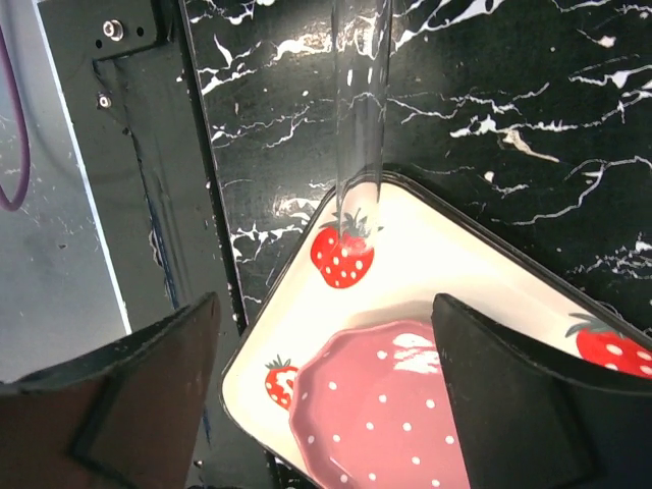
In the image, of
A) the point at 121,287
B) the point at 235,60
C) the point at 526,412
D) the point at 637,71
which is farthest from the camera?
the point at 121,287

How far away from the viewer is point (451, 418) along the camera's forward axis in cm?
29.3

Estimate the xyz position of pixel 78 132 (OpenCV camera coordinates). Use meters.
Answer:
(-0.213, -0.098, 0.335)

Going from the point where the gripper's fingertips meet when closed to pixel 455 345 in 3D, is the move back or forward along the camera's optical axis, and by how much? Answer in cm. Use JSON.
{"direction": "back", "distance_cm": 2.7}

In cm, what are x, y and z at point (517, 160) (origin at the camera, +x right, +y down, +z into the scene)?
(11.5, -5.4, 24.3)

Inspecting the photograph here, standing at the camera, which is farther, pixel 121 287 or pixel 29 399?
pixel 121 287

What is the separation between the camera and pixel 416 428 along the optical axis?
1.001ft

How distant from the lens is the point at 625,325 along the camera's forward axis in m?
0.238

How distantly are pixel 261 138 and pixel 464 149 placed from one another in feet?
0.464

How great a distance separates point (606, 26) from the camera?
0.694 ft

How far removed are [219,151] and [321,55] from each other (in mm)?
104

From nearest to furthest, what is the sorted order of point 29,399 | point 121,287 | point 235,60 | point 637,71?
point 29,399, point 637,71, point 235,60, point 121,287

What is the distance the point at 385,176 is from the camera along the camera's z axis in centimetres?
25.7

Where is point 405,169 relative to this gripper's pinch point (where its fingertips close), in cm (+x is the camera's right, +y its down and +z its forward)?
(5.2, -7.2, 11.6)

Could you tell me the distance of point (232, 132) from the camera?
296 millimetres

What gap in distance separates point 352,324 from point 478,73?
0.626 feet

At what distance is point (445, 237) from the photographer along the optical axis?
260mm

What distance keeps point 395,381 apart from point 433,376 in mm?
29

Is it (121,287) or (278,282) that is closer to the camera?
(278,282)

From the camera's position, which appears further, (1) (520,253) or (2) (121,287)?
(2) (121,287)

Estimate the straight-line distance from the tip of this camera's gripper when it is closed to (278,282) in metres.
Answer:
0.161

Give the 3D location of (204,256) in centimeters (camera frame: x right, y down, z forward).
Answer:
(-10.5, 0.6, 33.4)

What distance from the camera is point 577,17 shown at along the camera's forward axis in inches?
8.44

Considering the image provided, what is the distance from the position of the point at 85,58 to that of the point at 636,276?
1.385 feet

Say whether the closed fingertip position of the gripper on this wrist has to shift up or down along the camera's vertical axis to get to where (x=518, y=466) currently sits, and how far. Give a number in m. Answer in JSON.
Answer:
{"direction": "down", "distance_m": 0.026}

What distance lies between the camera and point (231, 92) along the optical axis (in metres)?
0.287

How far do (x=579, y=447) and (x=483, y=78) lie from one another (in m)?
0.225
